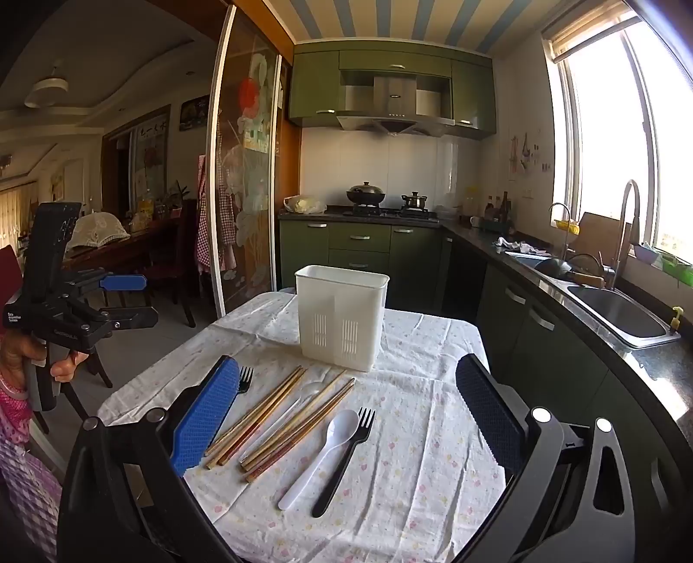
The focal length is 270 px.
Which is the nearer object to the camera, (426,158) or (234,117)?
(234,117)

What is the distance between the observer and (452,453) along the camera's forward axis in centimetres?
26.8

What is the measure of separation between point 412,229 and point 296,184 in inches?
46.16

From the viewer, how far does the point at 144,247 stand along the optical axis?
1.655 m

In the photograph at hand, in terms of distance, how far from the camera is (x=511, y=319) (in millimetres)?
794

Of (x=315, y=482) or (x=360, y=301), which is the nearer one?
(x=315, y=482)

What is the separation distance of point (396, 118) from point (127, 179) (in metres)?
3.715

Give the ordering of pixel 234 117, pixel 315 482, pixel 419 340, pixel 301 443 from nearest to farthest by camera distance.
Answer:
pixel 315 482 < pixel 301 443 < pixel 419 340 < pixel 234 117

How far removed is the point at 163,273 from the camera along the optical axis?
1698 millimetres

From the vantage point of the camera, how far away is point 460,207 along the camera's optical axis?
2.270 m

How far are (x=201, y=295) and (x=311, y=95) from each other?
6.739 feet

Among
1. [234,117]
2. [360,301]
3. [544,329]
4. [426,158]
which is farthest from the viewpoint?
[426,158]

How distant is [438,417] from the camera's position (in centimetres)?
33.0

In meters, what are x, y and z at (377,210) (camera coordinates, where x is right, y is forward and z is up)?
(0.268, 2.126, 0.619)

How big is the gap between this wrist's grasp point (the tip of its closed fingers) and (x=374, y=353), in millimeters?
304

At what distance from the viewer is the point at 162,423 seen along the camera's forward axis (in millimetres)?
62

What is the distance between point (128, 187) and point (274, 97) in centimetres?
288.0

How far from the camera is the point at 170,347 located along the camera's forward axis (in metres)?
1.539

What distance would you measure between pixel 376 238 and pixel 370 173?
756 millimetres

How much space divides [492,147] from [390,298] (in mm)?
1614

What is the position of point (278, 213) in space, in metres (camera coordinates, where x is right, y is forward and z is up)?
(-0.518, 2.003, 0.568)

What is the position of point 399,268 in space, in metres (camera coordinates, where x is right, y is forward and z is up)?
(0.424, 2.023, 0.137)

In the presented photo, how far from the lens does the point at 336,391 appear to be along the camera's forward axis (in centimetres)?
38.7

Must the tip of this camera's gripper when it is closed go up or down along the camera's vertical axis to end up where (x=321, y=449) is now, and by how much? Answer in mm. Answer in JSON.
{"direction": "down", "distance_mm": 164}

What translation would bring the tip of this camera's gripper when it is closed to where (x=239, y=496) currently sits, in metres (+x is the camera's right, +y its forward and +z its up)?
(-0.115, 0.075, -0.191)

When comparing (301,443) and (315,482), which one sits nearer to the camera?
(315,482)

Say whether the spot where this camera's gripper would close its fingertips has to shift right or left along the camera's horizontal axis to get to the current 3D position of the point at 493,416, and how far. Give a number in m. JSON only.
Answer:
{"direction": "right", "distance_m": 0.049}
